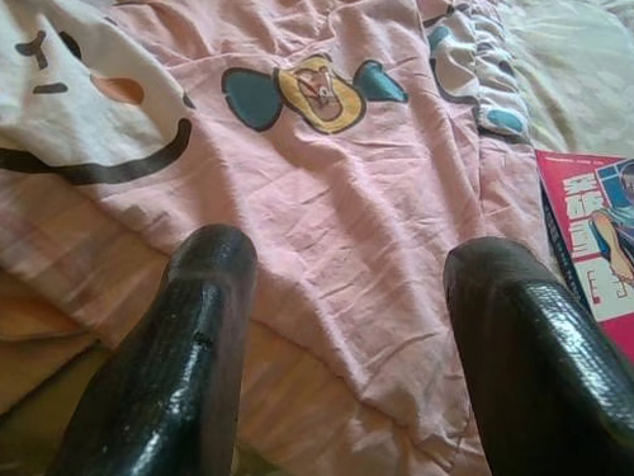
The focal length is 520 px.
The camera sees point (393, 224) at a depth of 0.308 m.
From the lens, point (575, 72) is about 0.506 m away.
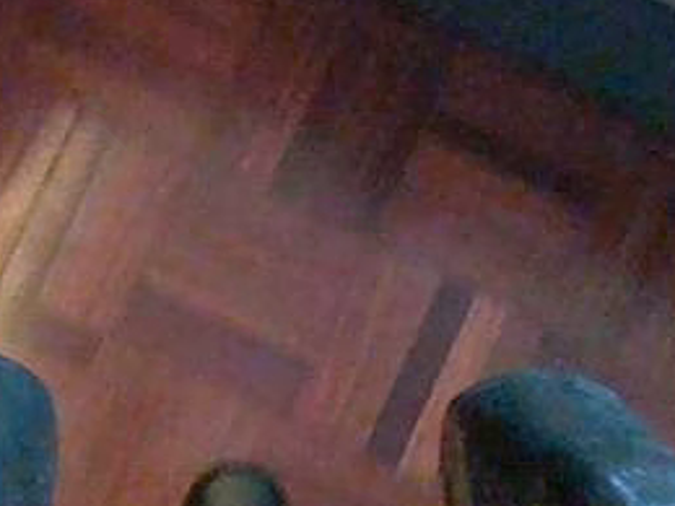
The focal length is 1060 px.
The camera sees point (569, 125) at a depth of 0.702 m.
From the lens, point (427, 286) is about 0.672 m away.
